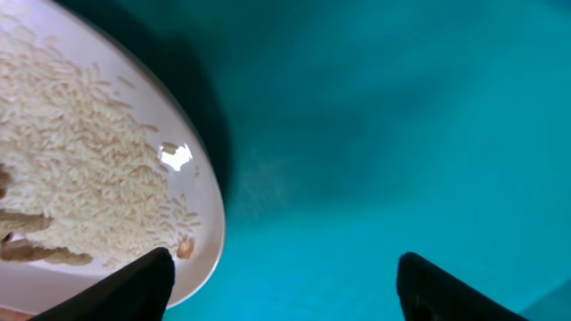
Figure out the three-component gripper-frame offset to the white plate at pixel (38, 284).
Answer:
15.0 centimeters to the left, 7.3 centimeters down, 5.3 centimeters forward
